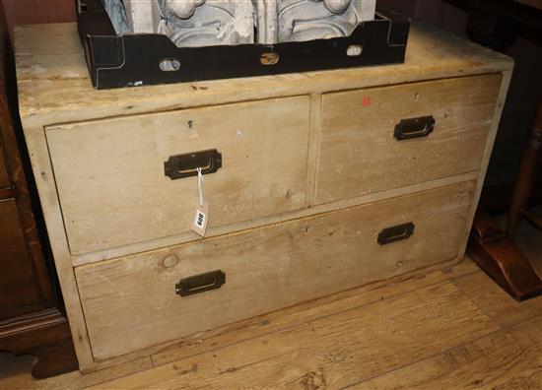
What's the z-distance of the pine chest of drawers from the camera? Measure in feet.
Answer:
4.7 feet
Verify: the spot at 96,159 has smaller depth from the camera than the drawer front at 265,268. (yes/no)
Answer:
yes
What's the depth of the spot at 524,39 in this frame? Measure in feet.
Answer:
6.4 feet
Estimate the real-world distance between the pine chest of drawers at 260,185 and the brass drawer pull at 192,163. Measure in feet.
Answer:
0.5 feet
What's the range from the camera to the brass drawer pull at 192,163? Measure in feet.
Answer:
4.4 feet
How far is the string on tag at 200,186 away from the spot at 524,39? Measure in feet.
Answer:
3.3 feet
